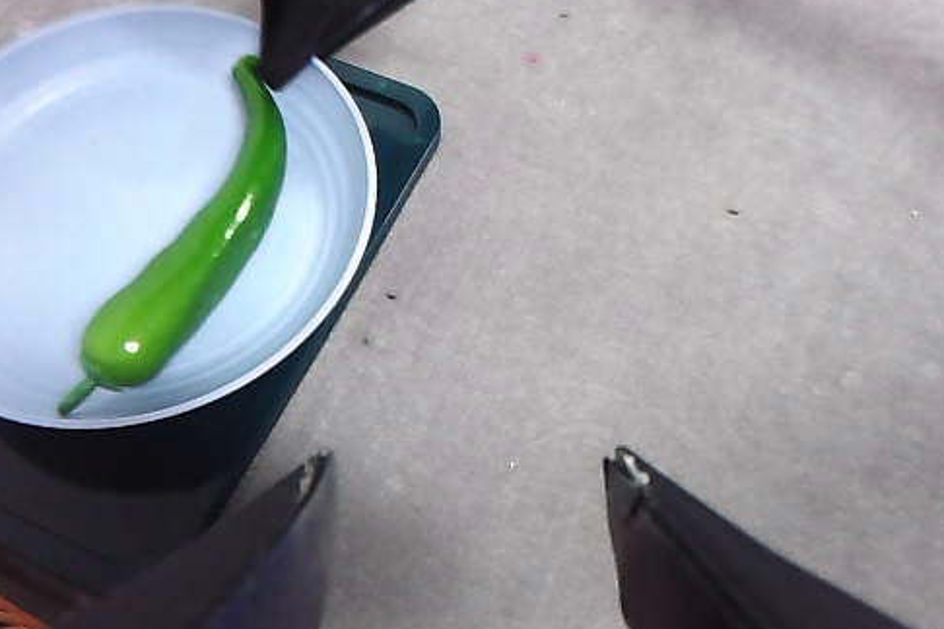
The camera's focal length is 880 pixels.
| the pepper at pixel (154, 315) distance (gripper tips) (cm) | 23 |
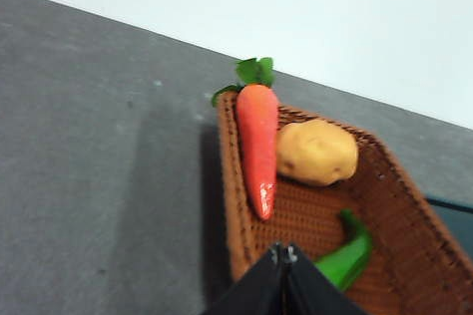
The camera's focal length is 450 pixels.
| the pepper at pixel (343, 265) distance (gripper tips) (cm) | 20 |
